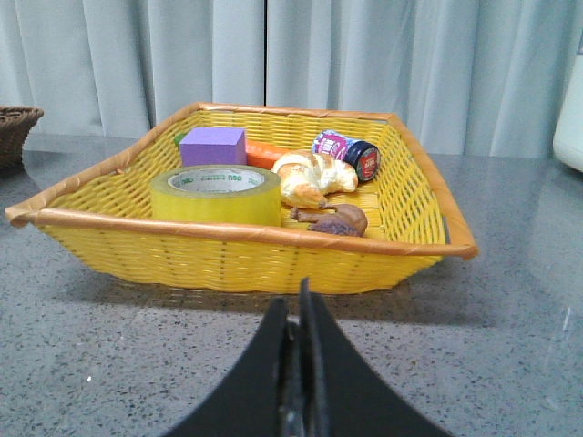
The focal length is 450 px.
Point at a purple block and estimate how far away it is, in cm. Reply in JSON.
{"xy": [211, 147], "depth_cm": 46.6}
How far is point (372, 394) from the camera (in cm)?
7.1
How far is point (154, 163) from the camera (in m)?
0.476
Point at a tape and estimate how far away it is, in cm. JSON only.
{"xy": [216, 193], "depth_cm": 34.5}
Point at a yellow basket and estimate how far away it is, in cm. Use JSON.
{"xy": [247, 258], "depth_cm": 28.5}
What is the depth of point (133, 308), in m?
0.303
